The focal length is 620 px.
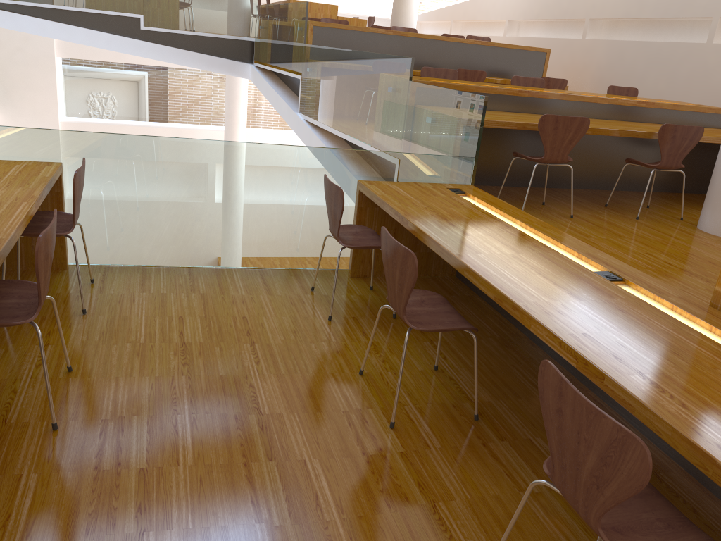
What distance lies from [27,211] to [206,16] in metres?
7.47

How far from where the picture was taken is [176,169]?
3554 mm

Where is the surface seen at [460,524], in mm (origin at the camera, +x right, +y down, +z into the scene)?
(308, 785, 1931)

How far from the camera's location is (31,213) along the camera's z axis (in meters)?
2.55

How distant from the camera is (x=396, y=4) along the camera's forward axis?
10128 millimetres

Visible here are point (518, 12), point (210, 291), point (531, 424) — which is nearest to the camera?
point (531, 424)

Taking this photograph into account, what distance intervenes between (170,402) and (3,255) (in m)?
0.79

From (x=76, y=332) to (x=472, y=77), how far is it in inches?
219

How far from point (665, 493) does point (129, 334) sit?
2.30 meters

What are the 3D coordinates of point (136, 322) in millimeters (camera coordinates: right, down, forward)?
(-1078, 250, 3012)

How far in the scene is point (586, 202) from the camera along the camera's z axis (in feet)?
16.3

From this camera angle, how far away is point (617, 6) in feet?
26.1

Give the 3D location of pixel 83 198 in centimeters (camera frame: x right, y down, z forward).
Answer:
(-155, -40, 350)

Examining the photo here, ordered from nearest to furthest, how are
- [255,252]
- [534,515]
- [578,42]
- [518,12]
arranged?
[534,515] < [255,252] < [578,42] < [518,12]

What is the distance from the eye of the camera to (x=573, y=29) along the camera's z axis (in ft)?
30.0

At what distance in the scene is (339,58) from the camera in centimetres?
609

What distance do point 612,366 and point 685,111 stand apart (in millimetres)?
4769

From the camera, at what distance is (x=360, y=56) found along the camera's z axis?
18.4ft

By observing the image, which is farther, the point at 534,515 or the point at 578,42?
the point at 578,42

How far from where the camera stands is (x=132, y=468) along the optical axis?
6.64ft

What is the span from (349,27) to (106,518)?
255 inches

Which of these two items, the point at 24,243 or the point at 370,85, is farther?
the point at 370,85

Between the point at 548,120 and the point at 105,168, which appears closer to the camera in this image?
the point at 105,168
